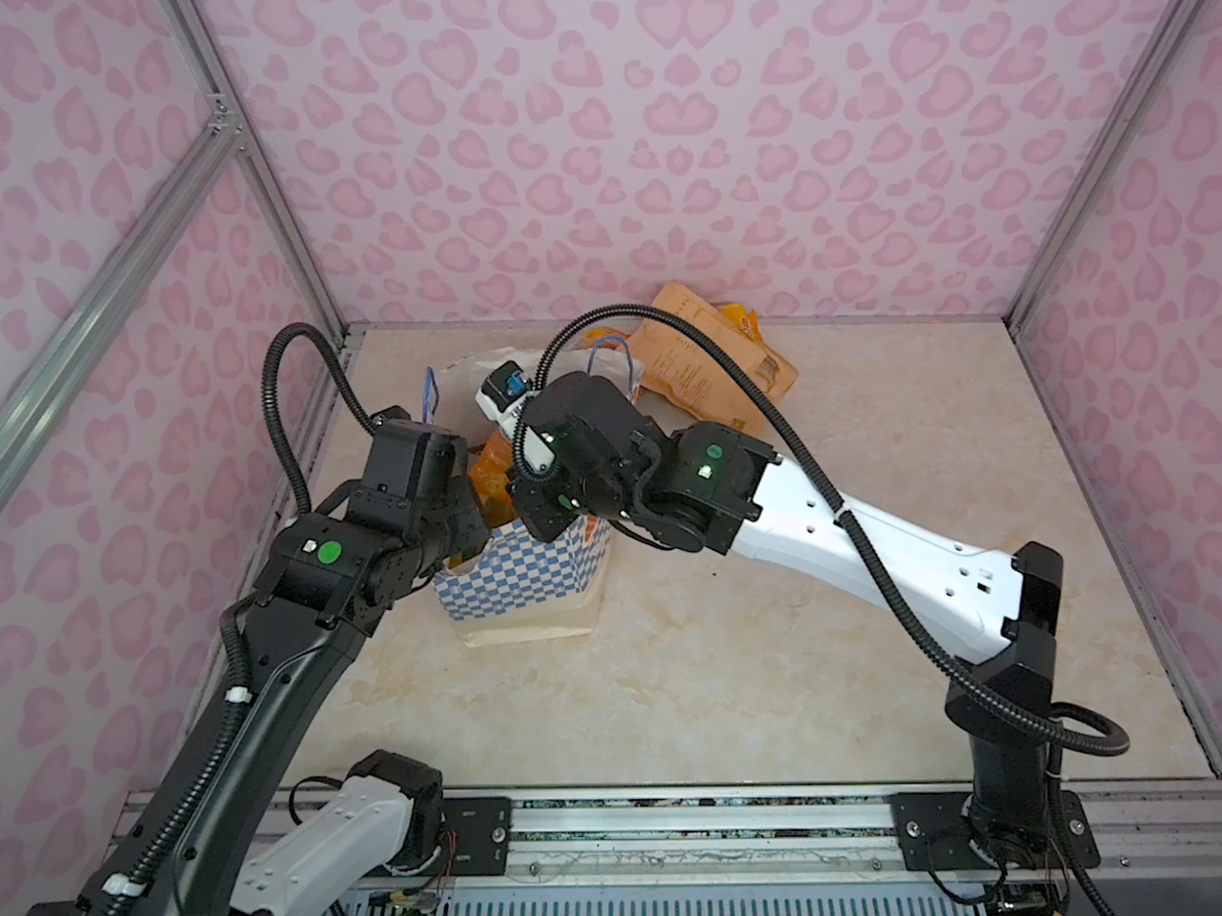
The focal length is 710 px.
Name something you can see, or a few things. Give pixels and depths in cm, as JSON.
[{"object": "aluminium frame strut", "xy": [212, 151], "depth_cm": 87.7}, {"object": "yellow orange snack behind pouch", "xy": [735, 310], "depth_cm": 117.8}]
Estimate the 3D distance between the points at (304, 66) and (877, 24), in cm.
73.0
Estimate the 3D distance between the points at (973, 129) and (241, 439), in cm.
110.8
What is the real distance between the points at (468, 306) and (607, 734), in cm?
73.0
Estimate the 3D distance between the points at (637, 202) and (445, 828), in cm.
84.2
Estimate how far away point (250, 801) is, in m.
0.414
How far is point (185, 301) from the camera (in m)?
0.885
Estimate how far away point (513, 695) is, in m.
0.846
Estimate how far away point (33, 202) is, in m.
0.669
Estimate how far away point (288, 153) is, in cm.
100.6
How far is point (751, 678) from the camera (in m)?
0.859
